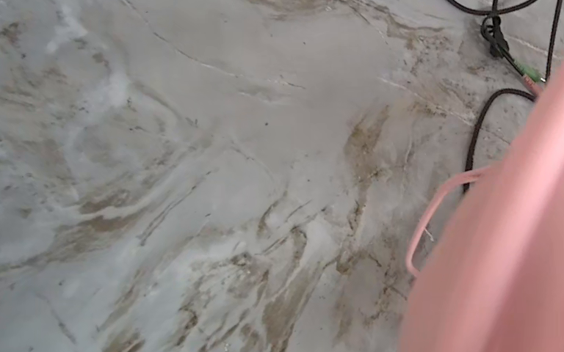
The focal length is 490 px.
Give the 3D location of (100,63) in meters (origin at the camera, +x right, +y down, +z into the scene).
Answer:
(-0.102, -0.065, 0.337)

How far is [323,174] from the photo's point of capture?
1.111ft

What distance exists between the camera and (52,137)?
31.4cm

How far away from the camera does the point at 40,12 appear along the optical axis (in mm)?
341

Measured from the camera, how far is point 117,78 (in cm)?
33.5

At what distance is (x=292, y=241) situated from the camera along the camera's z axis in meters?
0.318

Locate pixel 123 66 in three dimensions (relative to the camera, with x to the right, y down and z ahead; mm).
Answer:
(-90, -64, 338)

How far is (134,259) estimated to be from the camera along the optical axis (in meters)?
0.298

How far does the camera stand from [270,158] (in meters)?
0.335

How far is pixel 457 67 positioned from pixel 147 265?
275 mm

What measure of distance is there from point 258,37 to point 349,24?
77mm

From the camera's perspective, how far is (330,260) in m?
0.318

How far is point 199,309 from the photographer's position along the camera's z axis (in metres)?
0.294

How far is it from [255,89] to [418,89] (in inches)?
5.11

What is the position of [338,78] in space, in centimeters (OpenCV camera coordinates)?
(4.4, -6.9, 37.2)

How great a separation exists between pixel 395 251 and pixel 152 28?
0.688 ft

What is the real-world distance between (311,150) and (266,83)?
5.5 cm

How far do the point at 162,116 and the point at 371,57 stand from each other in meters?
0.158
